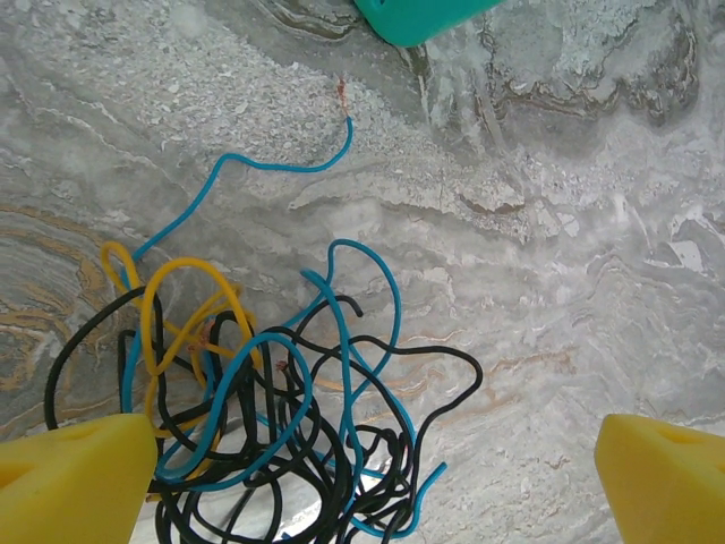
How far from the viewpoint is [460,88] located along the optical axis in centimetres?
20.9

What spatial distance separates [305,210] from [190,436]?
86 millimetres

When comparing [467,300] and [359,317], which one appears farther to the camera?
[467,300]

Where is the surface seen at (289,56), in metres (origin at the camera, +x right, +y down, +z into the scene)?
(-0.031, -0.084, 0.171)

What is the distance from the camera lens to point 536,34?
0.784ft

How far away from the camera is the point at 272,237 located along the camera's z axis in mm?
160

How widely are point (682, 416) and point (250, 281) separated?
0.853ft

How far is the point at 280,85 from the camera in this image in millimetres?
168

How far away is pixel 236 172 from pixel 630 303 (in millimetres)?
221

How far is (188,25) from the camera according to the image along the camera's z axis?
15.5 centimetres

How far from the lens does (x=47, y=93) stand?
0.133m

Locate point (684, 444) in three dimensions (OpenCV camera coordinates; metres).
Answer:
(0.054, 0.029, 0.075)

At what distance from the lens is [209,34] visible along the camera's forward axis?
0.158 m

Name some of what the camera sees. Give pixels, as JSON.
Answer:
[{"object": "cables", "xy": [266, 414]}]

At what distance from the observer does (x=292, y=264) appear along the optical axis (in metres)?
0.162

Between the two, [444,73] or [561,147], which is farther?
[561,147]

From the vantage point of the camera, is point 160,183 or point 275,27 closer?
point 160,183

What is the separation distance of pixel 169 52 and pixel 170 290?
8.2 cm
